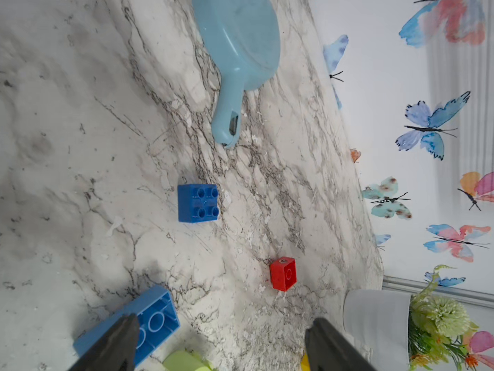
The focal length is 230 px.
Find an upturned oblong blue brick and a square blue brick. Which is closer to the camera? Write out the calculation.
Upturned oblong blue brick: pixel (159, 317), depth ≈ 17.0 cm
Square blue brick: pixel (197, 202), depth ≈ 20.3 cm
Compare the depths: 17.0 < 20.3
Closer: upturned oblong blue brick
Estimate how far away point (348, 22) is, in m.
0.414
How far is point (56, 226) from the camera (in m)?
0.147
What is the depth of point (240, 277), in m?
0.271
